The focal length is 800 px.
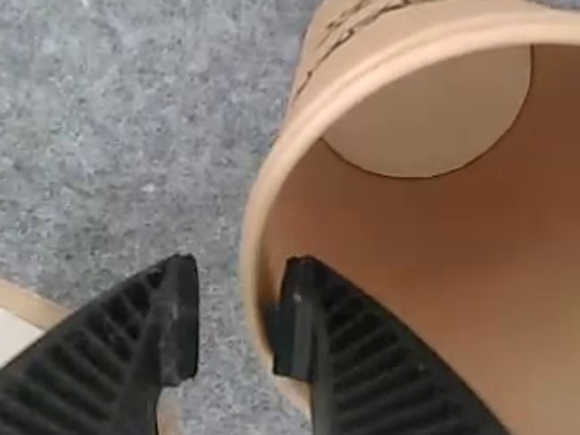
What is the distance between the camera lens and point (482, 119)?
19.5cm

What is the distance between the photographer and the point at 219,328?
22.6cm

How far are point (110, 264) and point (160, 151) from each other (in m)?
0.036

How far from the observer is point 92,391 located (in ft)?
0.321

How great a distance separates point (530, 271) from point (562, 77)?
0.136ft

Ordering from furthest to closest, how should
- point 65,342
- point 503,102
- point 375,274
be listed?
point 503,102 > point 375,274 > point 65,342

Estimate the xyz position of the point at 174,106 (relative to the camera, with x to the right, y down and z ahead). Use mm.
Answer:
(-29, -27, 197)

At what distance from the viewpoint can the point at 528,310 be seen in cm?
15.6

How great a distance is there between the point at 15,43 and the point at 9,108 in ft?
0.054

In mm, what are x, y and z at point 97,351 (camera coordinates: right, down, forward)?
(-25, 17, 105)

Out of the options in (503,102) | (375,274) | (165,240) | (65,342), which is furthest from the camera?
(165,240)

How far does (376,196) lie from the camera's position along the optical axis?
194 mm

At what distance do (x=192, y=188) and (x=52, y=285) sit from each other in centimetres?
4.8

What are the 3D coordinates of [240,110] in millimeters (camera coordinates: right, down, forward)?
(-12, -27, 198)

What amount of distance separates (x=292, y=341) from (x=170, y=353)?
17 millimetres

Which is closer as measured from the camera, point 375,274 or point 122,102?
point 375,274

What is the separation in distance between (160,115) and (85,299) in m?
0.058

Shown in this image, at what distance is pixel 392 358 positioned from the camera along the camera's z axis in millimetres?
106

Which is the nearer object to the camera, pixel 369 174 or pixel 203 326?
pixel 369 174

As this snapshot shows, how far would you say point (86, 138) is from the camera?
0.654 ft

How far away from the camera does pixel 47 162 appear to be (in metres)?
0.202

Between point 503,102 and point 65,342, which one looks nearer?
point 65,342

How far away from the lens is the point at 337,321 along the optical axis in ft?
0.373
